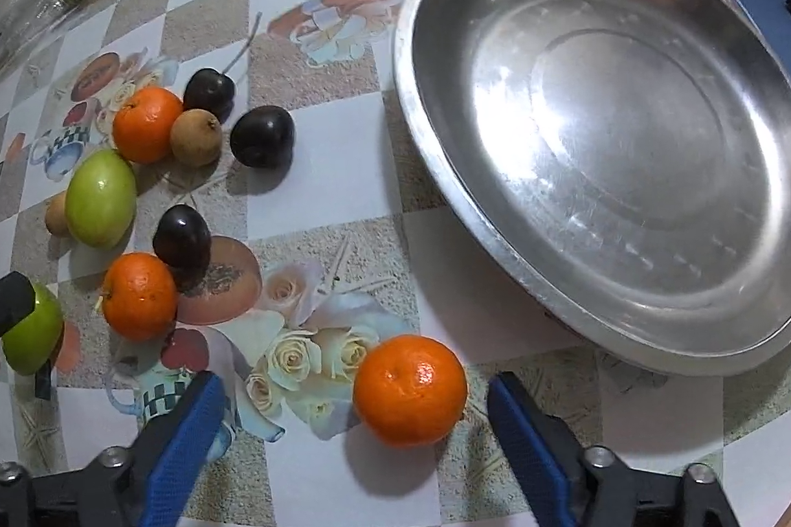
1. Between the orange near x=410, y=385 and the tangerine near x=140, y=294, which has the smaller pixel column number, counting from the image's left edge: the tangerine near x=140, y=294 or the orange near x=410, y=385?
the tangerine
2. A crop window is centered on the orange near x=410, y=385. To re-center it on the tangerine near x=140, y=294, which way should it slide, left or right?
left
3. Pushing a blind up over this picture from the bottom, which disappears first: the tangerine near x=140, y=294 or the orange near x=410, y=385?
the orange
